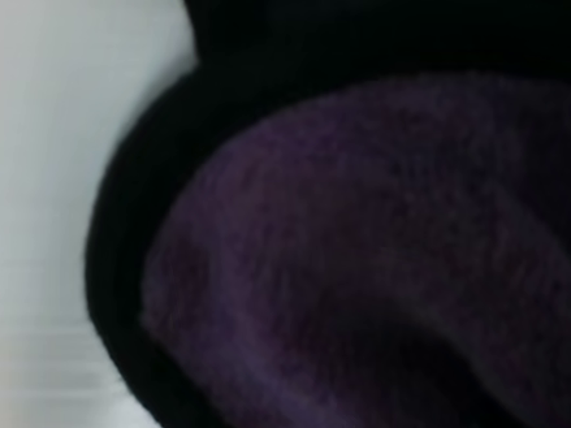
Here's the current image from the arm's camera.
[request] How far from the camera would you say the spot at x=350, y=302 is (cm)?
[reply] roughly 11.8 centimetres
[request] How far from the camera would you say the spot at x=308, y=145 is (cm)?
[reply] roughly 11.8 centimetres
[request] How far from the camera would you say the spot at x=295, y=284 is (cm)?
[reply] roughly 11.8 centimetres
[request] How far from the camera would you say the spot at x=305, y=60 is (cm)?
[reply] roughly 11.8 centimetres
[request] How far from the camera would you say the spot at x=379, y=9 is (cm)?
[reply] roughly 11.5 centimetres
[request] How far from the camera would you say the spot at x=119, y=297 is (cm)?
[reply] roughly 12.4 centimetres
